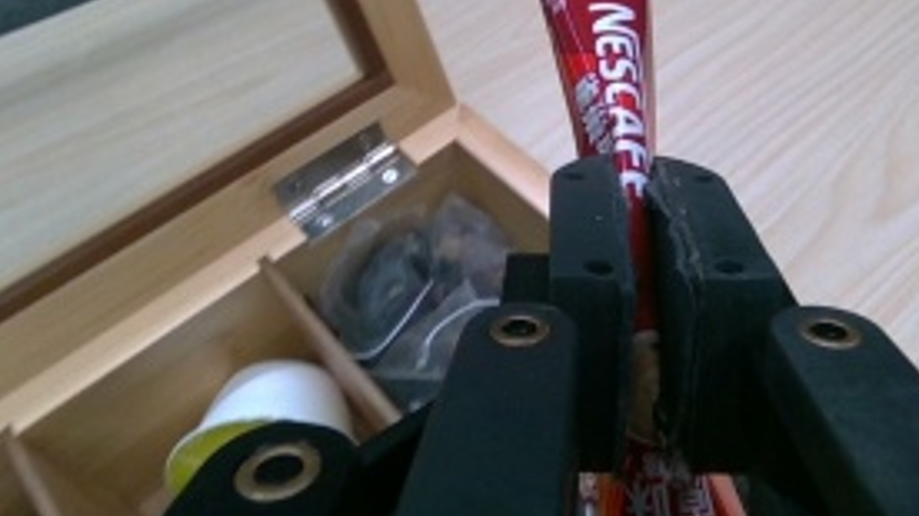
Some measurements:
- How far does the metal hinge near <361, 171> lie from the point of view of this shot? Roughly is fine. Answer in a sentence.
- Measured from the camera, the metal hinge near <361, 171> is 0.22 meters away.
- Is the metal hinge near <361, 171> more than 0.04 meters wide, edge to edge? Return a boolean.
- False
- Okay, and how long is the metal hinge near <361, 171>? Roughly is fine. Answer in a sentence.
- The real-world length of the metal hinge near <361, 171> comes to approximately 0.04 meters.
